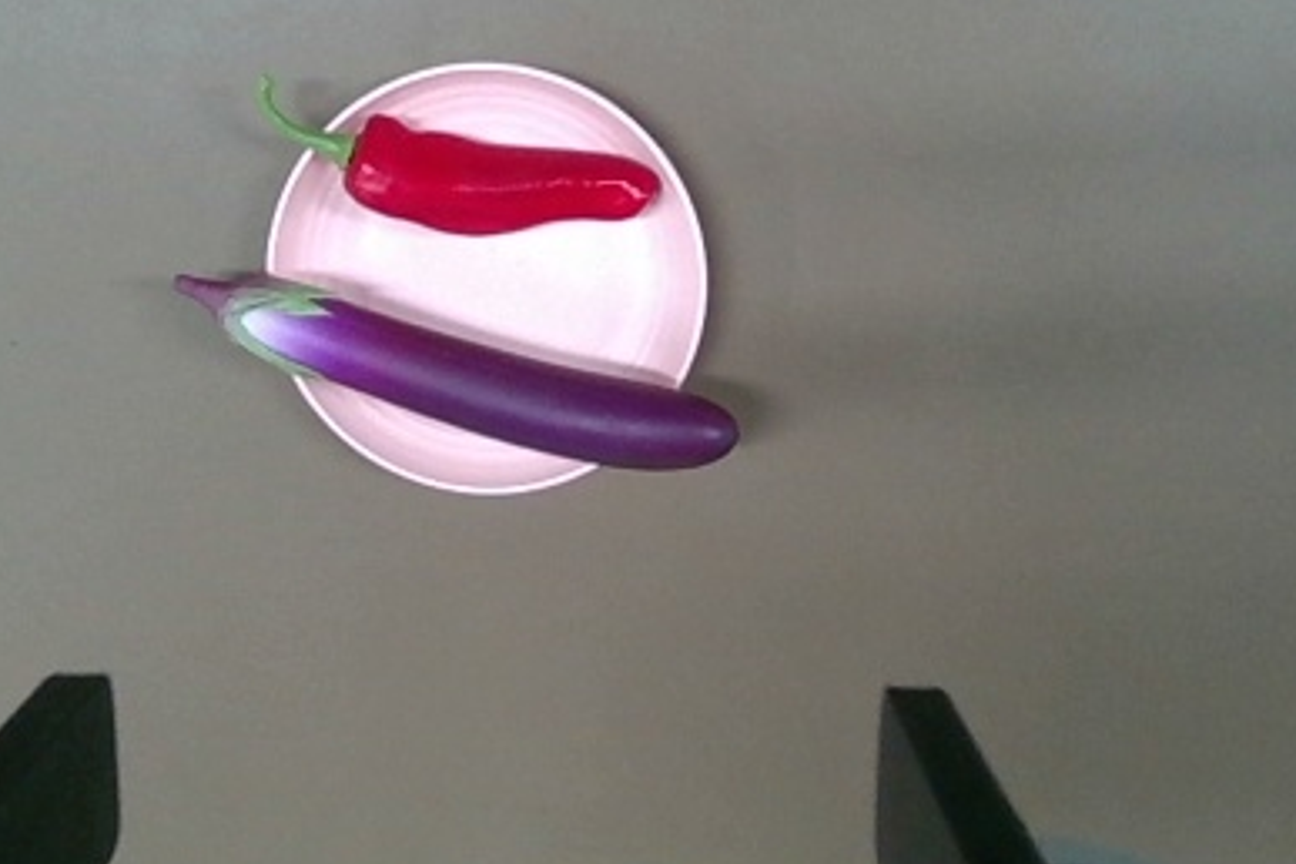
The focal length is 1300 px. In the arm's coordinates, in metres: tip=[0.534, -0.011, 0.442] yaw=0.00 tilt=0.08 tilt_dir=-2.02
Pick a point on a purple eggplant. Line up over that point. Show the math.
Purple eggplant: at (520, 400)
Spot straight below the gripper: (589, 257)
Error right in the picture ≈ -0.029 m
Error up in the picture ≈ -0.054 m
Picture right, in the arm's axes = (cos(yaw), sin(yaw)) = (cos(0.00), sin(0.00)) = (1.000, 0.000)
Picture up, in the arm's axes = (-sin(yaw), cos(yaw)) = (0.000, 1.000)
Move = error right × picture right + error up × picture up = -0.029 × (1.000, 0.000) + (-0.054) × (0.000, 1.000) = (-0.029, -0.054) m
New position = tip + move = (0.534, -0.011) + (-0.029, -0.054) = (0.505, -0.065) m
Length of the move = √((-0.029)² + (-0.054)²) = 0.061 m
Lined up before the move (within 0.02 m)? 0.061 ≥ 0.02, so no
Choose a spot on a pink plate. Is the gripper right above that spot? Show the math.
Pink plate: at (581, 293)
Spot straight below the gripper: (589, 257)
Error right in the picture ≈ -0.004 m
Error up in the picture ≈ -0.016 m
Picture right, in the arm's axes = (cos(yaw), sin(yaw)) = (cos(0.00), sin(0.00)) = (1.000, 0.000)
Picture up, in the arm's axes = (-sin(yaw), cos(yaw)) = (0.000, 1.000)
Move = error right × picture right + error up × picture up = -0.004 × (1.000, 0.000) + (-0.016) × (0.000, 1.000) = (-0.004, -0.016) m
New position = tip + move = (0.534, -0.011) + (-0.004, -0.016) = (0.530, -0.027) m
Length of the move = √((-0.004)² + (-0.016)²) = 0.016 m
Lined up (within 0.02 m)? 0.016 < 0.02, so yes
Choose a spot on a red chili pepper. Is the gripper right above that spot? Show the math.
Red chili pepper: at (447, 182)
Spot straight below the gripper: (589, 257)
Error right in the picture ≈ -0.059 m
Error up in the picture ≈ 0.039 m
Picture right, in the arm's axes = (cos(yaw), sin(yaw)) = (cos(0.00), sin(0.00)) = (1.000, 0.000)
Picture up, in the arm's axes = (-sin(yaw), cos(yaw)) = (0.000, 1.000)
Move = error right × picture right + error up × picture up = -0.059 × (1.000, 0.000) + 0.039 × (0.000, 1.000) = (-0.059, 0.039) m
New position = tip + move = (0.534, -0.011) + (-0.059, 0.039) = (0.475, 0.028) m
Length of the move = √((-0.059)² + 0.039²) = 0.071 m
Lined up (within 0.02 m)? 0.071 ≥ 0.02, so no
